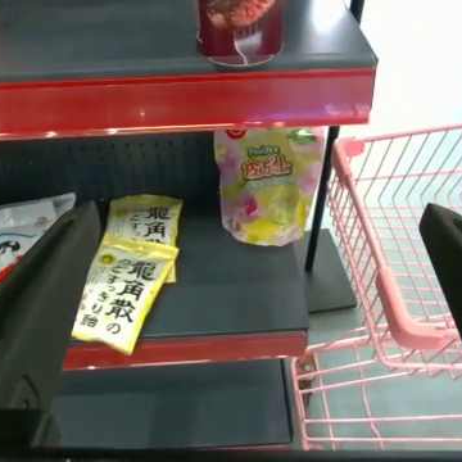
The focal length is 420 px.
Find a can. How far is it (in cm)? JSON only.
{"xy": [240, 39], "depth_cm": 28.6}
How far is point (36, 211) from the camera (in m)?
0.72
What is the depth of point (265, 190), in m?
0.68
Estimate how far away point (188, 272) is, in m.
0.70
